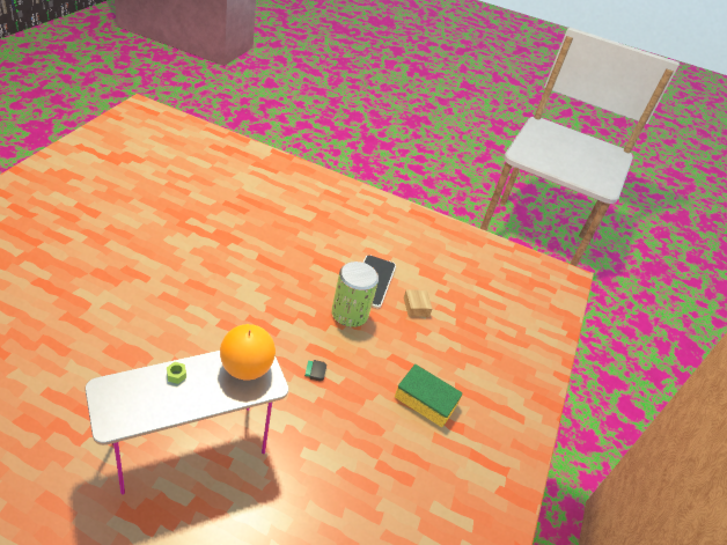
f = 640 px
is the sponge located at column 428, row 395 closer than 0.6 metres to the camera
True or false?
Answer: False.
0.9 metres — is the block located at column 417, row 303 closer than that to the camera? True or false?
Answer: False.
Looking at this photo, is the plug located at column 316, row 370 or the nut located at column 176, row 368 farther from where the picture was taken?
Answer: The plug.
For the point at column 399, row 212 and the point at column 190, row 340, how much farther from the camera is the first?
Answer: Around 0.385 metres.
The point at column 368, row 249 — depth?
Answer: Around 1.411 metres.
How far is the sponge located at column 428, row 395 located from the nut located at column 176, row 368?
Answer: Around 0.436 metres.
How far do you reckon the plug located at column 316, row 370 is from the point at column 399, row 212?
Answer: Around 0.532 metres.
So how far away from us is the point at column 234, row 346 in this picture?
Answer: Around 0.872 metres.
